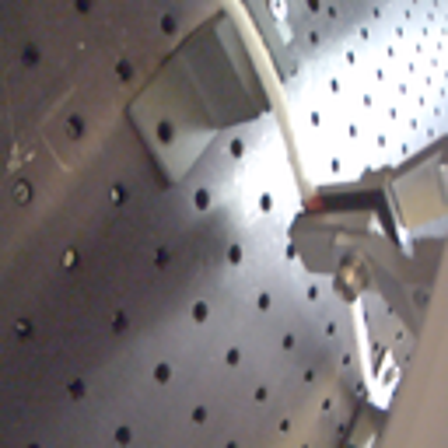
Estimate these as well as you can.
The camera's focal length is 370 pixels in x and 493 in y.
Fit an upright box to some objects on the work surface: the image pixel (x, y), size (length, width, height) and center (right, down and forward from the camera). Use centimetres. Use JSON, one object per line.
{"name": "gray metal bracket", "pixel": [208, 85], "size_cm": [3.4, 2.9, 2.9], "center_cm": [-1.0, -3.1, 12.7]}

